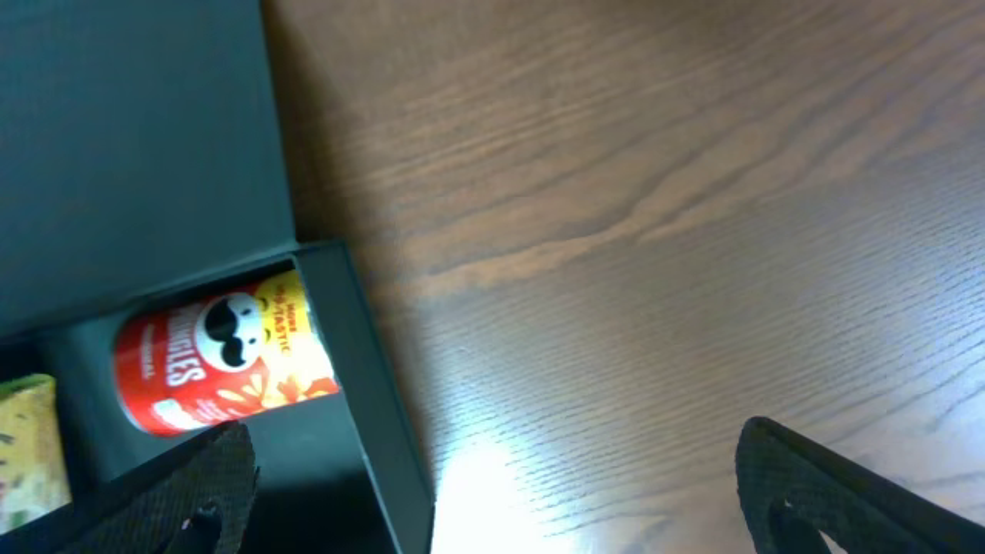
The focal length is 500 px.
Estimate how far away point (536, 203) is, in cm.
29.5
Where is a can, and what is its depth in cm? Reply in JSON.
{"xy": [220, 359], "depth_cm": 22.9}
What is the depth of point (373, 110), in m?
0.285
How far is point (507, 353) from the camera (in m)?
0.307
